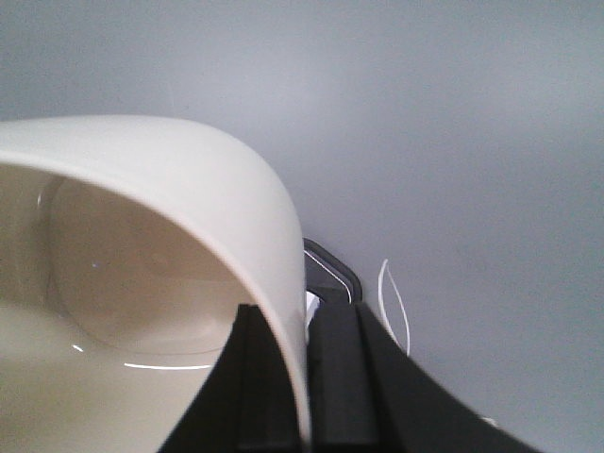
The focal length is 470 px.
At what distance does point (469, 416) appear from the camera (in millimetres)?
80

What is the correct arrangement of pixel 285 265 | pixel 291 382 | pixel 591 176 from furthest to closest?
pixel 591 176
pixel 285 265
pixel 291 382

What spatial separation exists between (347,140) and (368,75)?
0.155m

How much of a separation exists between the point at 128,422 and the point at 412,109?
1082mm

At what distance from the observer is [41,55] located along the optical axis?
1.096 metres

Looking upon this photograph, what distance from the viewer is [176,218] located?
92 millimetres

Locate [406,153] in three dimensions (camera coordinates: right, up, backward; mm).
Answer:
(249, 137, -1110)

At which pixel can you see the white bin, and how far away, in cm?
(142, 217), 18.4 cm

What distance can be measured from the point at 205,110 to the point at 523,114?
0.804 meters

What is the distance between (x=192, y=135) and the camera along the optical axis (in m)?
0.135

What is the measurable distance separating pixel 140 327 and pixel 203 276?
38 mm

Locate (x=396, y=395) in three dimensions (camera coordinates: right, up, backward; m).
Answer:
(0.017, -0.032, -0.082)

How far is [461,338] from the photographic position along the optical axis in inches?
42.65

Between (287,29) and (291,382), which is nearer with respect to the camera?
(291,382)

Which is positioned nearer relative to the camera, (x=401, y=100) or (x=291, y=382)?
(x=291, y=382)

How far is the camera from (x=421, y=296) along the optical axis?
109.4cm

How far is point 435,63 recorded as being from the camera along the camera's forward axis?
1.160 meters

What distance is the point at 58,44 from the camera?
108.7 cm
